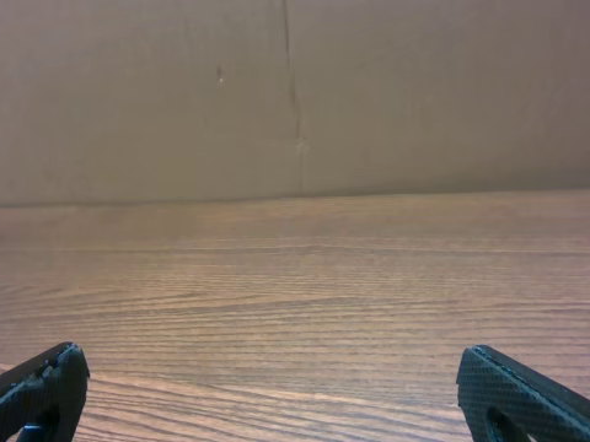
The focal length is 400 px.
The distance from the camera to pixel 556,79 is 0.51 m.
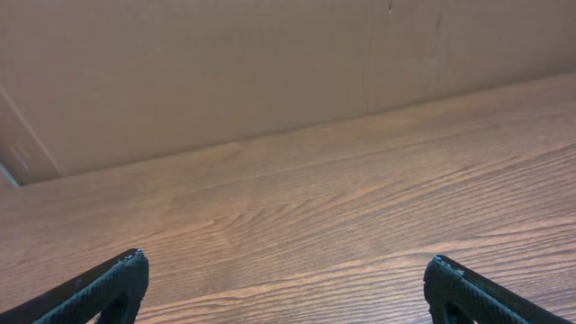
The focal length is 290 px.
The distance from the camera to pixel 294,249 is 0.33 m.
